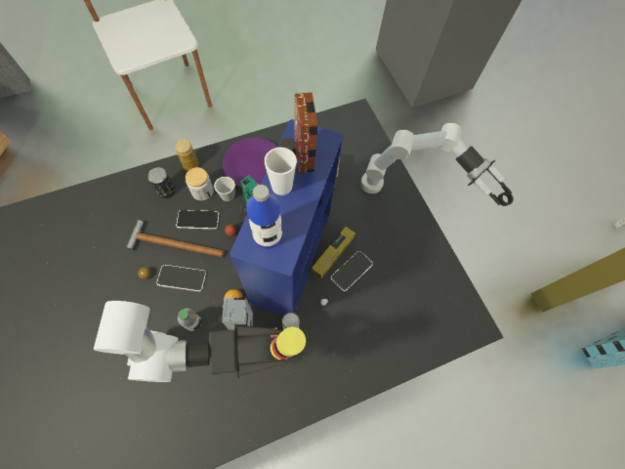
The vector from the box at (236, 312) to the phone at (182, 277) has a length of thirty-five centimetres.
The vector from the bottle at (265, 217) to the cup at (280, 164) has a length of twenty-two centimetres.
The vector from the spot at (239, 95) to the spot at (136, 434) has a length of one hundred ninety-eight centimetres.
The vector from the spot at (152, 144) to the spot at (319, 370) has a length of one hundred seventy-three centimetres.
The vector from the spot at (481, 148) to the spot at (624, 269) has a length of one hundred fourteen centimetres.
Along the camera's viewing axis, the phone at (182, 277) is one hundred forty centimetres out.
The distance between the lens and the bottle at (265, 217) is eighty centimetres.
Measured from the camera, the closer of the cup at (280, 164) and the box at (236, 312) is the cup.
